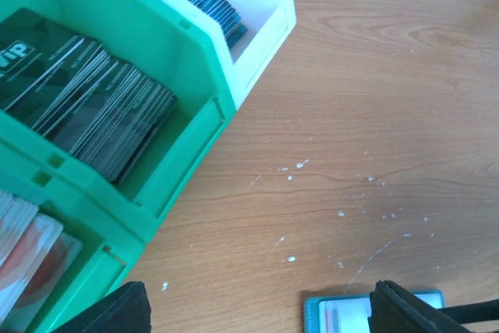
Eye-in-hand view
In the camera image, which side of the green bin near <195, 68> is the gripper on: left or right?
right
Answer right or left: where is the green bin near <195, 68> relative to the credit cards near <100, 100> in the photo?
right
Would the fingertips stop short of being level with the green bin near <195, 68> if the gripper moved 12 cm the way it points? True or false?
True
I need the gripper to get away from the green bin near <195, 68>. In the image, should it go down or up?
down
